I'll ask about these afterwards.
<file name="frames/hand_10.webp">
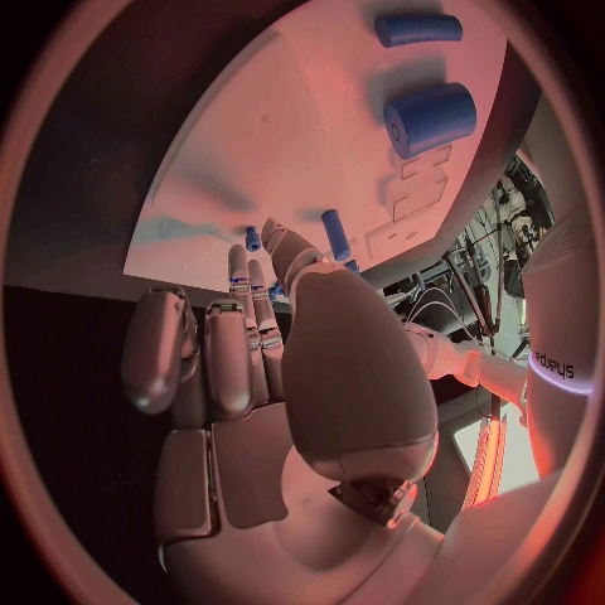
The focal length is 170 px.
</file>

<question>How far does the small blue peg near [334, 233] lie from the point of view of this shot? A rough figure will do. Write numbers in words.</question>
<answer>Fifteen centimetres</answer>
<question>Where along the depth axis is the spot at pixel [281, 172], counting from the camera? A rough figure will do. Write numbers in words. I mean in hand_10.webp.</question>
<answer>Eleven centimetres</answer>
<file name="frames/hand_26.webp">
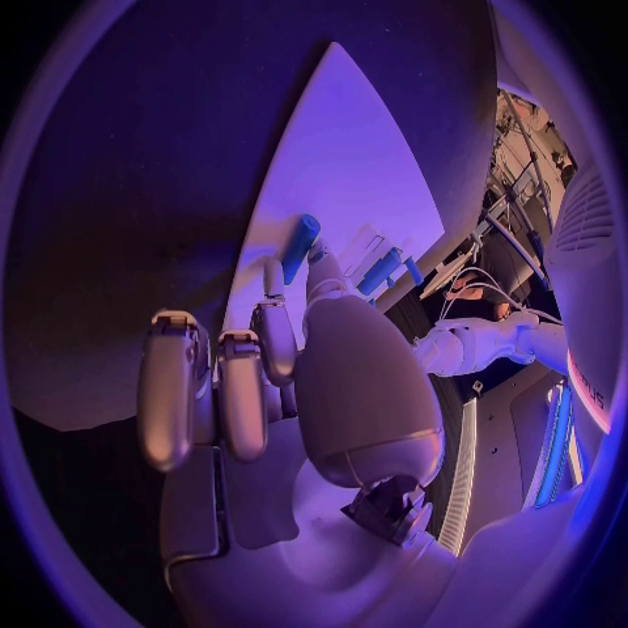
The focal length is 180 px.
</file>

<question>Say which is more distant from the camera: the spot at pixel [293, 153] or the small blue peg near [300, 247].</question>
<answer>The small blue peg near [300, 247]</answer>
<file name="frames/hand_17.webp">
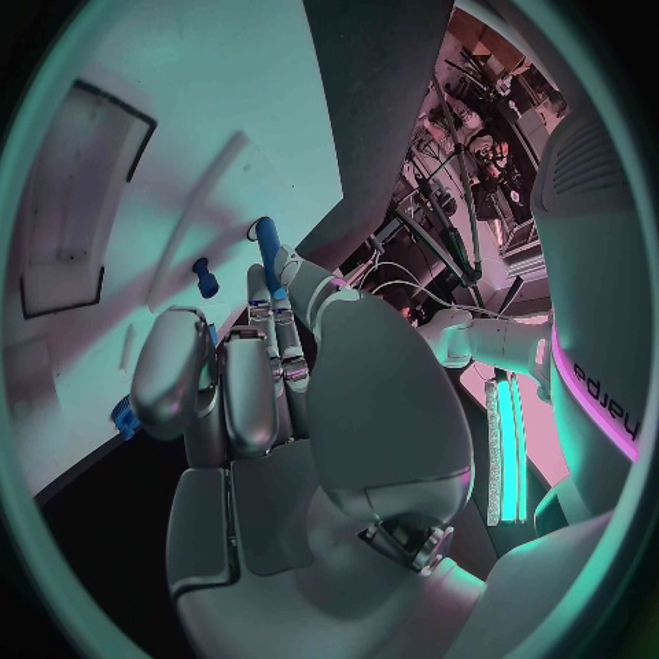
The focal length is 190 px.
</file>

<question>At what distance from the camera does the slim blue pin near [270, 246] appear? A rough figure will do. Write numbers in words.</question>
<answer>Thirteen centimetres</answer>
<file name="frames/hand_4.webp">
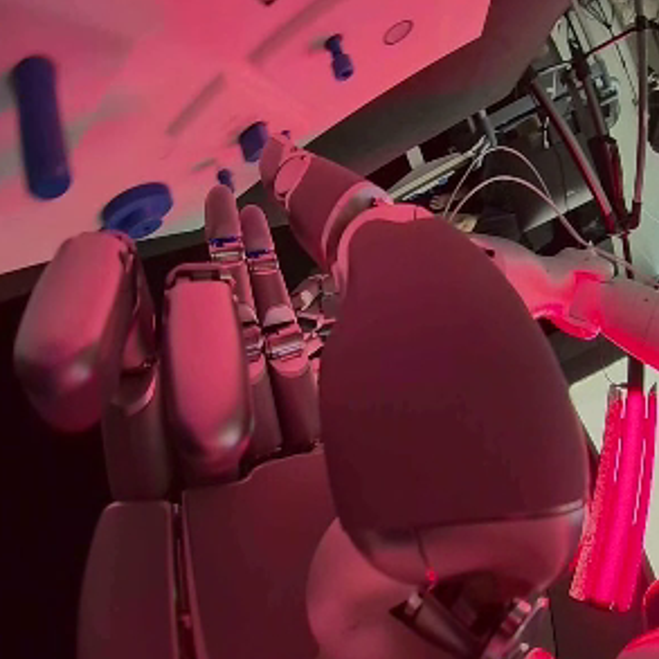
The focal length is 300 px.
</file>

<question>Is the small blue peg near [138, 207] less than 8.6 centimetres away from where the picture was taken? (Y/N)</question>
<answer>N</answer>
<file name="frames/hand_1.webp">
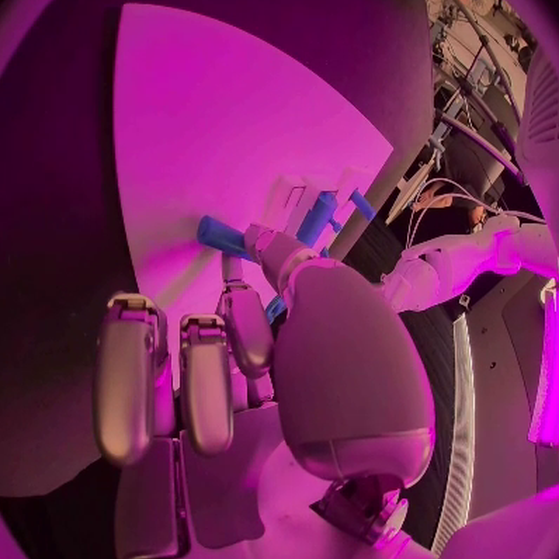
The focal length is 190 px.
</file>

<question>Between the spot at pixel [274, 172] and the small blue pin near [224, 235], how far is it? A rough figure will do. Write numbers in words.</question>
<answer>Five centimetres</answer>
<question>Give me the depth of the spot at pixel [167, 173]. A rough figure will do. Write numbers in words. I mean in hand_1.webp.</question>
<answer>Seven centimetres</answer>
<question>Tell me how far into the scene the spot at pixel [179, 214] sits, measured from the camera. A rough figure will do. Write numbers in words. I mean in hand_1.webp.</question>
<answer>Nine centimetres</answer>
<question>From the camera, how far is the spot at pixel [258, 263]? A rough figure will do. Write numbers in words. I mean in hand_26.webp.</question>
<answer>Thirteen centimetres</answer>
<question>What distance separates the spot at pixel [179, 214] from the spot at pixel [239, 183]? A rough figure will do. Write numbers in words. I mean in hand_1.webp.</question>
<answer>Four centimetres</answer>
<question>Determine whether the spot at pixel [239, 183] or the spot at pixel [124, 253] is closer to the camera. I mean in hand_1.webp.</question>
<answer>The spot at pixel [124, 253]</answer>
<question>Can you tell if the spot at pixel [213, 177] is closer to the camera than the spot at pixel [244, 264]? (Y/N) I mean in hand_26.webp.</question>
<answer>Y</answer>
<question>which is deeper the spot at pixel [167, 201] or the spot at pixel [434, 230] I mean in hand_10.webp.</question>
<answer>The spot at pixel [434, 230]</answer>
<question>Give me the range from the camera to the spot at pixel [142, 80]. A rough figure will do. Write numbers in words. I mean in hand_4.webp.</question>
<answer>Eleven centimetres</answer>
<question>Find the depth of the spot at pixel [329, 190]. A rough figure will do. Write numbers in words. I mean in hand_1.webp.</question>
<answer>Seventeen centimetres</answer>
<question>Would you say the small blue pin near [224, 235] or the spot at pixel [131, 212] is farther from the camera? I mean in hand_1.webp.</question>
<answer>The small blue pin near [224, 235]</answer>
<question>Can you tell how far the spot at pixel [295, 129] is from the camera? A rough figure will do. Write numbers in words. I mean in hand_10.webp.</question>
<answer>Nine centimetres</answer>
